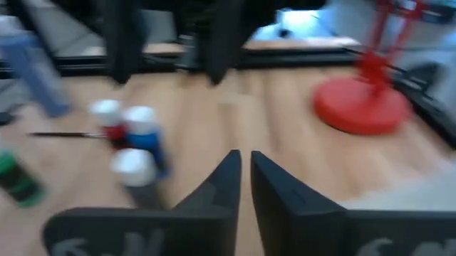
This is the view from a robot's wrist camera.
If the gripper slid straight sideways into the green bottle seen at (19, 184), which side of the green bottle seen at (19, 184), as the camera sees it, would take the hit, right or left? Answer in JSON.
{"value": "right"}

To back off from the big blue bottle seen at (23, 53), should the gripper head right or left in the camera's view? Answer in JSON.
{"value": "right"}

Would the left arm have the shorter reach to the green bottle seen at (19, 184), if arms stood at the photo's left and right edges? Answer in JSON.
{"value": "yes"}

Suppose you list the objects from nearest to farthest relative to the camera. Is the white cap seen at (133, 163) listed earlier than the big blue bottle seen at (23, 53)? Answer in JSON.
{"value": "yes"}

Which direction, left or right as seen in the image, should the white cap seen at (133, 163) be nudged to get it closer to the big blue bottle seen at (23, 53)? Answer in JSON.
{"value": "left"}

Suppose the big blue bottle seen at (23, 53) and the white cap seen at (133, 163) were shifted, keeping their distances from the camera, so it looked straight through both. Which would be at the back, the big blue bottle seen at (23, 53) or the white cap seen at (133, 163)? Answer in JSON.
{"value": "the big blue bottle"}

